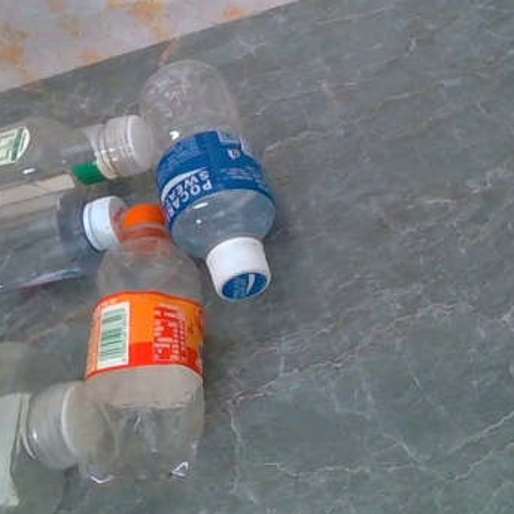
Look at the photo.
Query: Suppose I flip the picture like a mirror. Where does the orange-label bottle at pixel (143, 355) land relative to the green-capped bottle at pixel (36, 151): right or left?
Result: left
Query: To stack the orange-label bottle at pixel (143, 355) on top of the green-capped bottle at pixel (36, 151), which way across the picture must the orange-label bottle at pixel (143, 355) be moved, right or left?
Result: left
